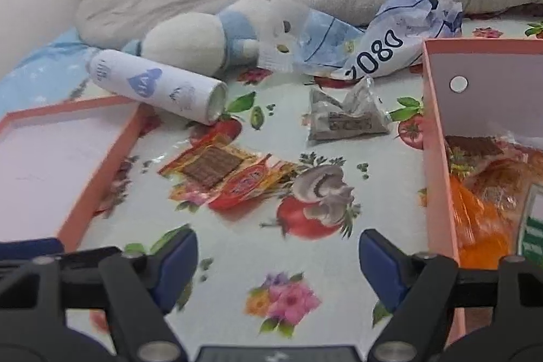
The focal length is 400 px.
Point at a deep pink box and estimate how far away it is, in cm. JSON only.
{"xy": [538, 65], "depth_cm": 33.3}
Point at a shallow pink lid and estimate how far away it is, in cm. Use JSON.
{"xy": [23, 174], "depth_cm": 49.6}
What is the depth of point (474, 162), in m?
0.348
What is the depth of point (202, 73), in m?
0.556
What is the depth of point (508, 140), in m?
0.375
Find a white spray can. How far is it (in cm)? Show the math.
Pixel: (158, 87)
Opposite edges: (150, 105), (162, 63)
Size in pixels = √((162 - 150)² + (105 - 63)²) = 44 px
Actual size ≈ 5.6 cm
Distance from the camera = focal length · actual size / size in pixels = 400 · 5.6 / 44 = 50.9 cm
